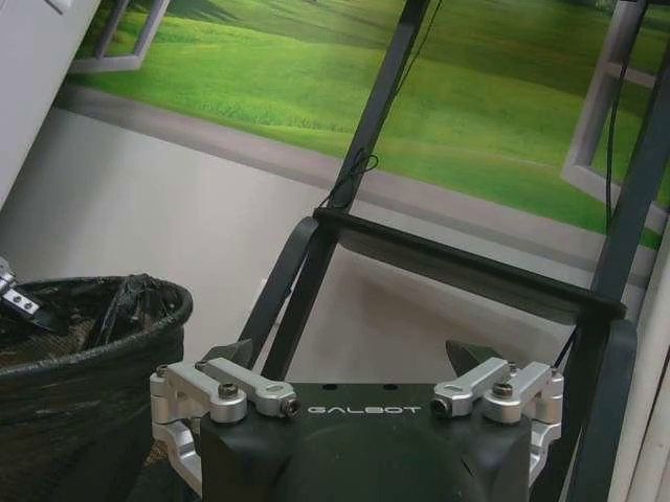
closer to camera: the spot at pixel (326, 267) or the spot at pixel (34, 318)? Answer in a sentence.
Of the spot at pixel (326, 267) and the spot at pixel (34, 318), the lower depth value goes to the spot at pixel (34, 318).
Estimate the distance between the camera and the spot at pixel (104, 253). Answer in a sentence.
The spot at pixel (104, 253) sits 111.6 centimetres from the camera.
what's the real distance the spot at pixel (410, 234) to the spot at pixel (34, 318)
Answer in a sentence.
A string stretched from the spot at pixel (410, 234) to the spot at pixel (34, 318) would measure 48.4 centimetres.
Compared to the spot at pixel (57, 292), how much farther from the lens is the spot at pixel (101, 27)? Answer in a sentence.
Along the optical axis, the spot at pixel (101, 27) is offset behind the spot at pixel (57, 292) by 86.5 centimetres.
The spot at pixel (101, 27) is how far from the spot at pixel (248, 188)? Answer in a sentence.
The direct distance between the spot at pixel (248, 188) and the spot at pixel (101, 27) works out to 76.0 centimetres.
How far does the spot at pixel (410, 234) lie from the point of view of this shot? Answer in a sentence.
Looking through the camera, the spot at pixel (410, 234) is about 63.4 centimetres away.
From this vantage point, how far off is the spot at pixel (248, 188)? Answer in a sentence.
From the viewpoint of this photo, the spot at pixel (248, 188) is 105.4 centimetres away.
What's the straight distance from the spot at pixel (57, 292) over to the spot at pixel (104, 253)? Answer in a sentence.
As the crow flies, the spot at pixel (57, 292) to the spot at pixel (104, 253) is 80.6 centimetres.
